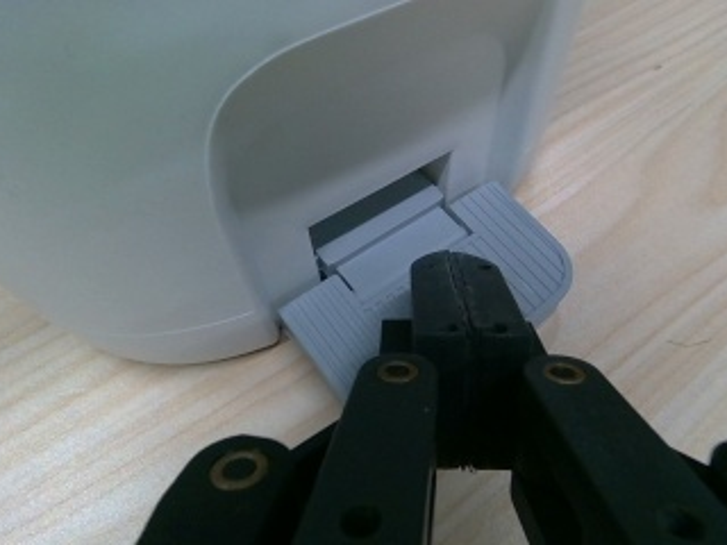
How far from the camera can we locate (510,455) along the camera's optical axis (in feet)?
0.26

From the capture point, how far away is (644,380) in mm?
113

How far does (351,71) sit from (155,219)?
0.121 feet

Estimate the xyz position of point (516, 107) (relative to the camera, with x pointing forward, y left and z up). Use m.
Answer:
(0.113, -0.036, 0.039)

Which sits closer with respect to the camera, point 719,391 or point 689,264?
point 719,391

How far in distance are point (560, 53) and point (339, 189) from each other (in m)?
0.06

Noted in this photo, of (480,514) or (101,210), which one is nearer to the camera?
(101,210)

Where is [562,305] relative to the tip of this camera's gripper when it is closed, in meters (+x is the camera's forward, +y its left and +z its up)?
(0.016, -0.033, -0.001)

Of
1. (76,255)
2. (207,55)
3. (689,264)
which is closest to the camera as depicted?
(207,55)

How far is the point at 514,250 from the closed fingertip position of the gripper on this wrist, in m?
0.03

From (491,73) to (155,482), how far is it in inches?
4.47

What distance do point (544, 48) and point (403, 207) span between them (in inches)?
1.98

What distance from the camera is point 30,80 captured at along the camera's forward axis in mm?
58

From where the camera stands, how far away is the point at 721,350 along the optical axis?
11.5 centimetres

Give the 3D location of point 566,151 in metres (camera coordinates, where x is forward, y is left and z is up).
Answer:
(0.163, -0.070, 0.042)

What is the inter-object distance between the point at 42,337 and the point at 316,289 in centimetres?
7.7

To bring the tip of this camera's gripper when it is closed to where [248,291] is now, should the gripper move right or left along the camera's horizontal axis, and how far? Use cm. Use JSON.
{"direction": "left", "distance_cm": 4.3}

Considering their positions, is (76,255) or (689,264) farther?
(689,264)

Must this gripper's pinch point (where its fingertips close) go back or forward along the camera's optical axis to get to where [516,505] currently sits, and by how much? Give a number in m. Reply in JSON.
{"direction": "back", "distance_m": 0.037}

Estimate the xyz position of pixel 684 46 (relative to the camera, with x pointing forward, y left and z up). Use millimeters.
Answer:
(197, -137, 96)

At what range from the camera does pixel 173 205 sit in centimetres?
7.6

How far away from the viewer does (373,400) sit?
0.07 meters

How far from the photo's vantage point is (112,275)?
0.09 metres

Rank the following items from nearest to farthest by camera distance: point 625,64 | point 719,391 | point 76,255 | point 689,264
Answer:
point 76,255 → point 719,391 → point 689,264 → point 625,64

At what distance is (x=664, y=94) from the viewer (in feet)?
0.58

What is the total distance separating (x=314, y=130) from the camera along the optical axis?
80 mm

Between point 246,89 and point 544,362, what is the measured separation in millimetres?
56
